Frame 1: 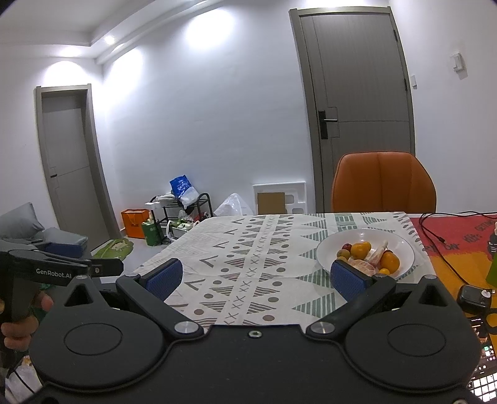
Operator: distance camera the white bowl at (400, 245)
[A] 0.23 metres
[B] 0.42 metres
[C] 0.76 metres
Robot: [B]
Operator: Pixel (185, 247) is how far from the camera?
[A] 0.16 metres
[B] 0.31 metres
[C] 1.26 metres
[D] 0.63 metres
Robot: [D]
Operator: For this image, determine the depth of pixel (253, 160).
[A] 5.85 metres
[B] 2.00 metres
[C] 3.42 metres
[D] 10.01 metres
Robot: [B]
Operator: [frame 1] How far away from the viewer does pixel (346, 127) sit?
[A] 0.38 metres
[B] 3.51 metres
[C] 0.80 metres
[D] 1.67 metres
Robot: [D]
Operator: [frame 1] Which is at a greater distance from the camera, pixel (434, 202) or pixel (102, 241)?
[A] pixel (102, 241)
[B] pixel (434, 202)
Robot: [A]
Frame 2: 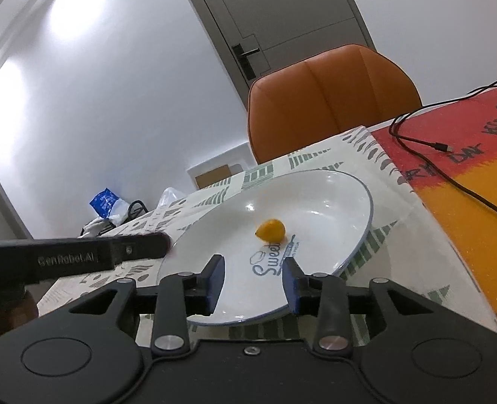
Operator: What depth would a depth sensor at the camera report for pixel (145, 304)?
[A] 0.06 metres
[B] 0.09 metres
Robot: [B]
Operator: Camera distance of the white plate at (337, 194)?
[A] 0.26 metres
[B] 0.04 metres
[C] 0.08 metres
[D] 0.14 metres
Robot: [A]
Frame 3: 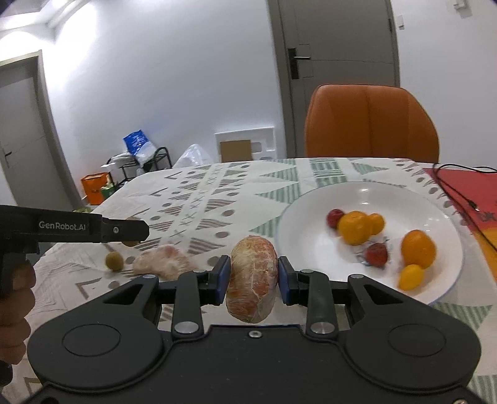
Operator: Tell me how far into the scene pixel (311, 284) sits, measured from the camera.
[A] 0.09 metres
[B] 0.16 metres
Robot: [A]
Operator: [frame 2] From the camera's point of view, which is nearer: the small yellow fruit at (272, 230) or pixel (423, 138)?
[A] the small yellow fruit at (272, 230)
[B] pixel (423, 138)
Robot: [A]
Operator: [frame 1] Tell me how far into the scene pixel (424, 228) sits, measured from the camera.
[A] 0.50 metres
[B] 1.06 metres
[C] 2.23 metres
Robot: [A]
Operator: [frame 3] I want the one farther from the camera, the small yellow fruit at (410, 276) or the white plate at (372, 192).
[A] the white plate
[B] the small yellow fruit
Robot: [A]
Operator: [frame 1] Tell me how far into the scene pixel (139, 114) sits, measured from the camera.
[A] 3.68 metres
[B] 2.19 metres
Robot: [B]
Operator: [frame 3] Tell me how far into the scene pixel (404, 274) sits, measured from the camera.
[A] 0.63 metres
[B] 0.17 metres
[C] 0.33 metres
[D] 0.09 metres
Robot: [B]
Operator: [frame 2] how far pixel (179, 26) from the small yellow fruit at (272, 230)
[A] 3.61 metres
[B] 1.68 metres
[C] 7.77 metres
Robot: [B]
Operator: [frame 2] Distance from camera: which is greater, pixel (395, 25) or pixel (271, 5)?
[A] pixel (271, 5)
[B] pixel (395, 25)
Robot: [A]
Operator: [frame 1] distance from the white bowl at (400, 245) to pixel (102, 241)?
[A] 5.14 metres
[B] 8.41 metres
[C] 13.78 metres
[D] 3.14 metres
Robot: [D]
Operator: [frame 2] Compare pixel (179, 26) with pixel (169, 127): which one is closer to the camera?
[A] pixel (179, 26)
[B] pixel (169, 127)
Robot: [A]
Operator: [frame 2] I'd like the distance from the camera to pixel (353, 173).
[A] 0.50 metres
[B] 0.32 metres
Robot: [B]
